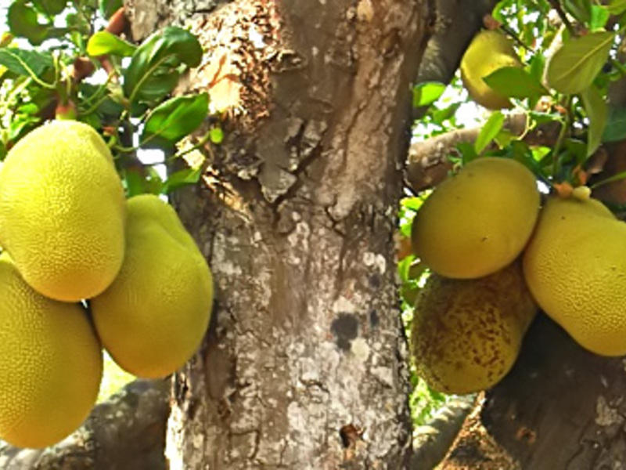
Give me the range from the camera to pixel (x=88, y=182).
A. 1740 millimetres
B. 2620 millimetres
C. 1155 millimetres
B.
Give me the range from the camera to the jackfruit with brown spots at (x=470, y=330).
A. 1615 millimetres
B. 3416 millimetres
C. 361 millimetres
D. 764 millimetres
B.
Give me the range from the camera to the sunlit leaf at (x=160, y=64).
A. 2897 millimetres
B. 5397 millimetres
A.
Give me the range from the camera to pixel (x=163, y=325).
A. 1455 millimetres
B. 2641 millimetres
B.
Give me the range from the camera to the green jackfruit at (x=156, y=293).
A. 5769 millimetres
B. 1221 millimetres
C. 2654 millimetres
C.
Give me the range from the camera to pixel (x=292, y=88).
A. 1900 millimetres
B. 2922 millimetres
B.
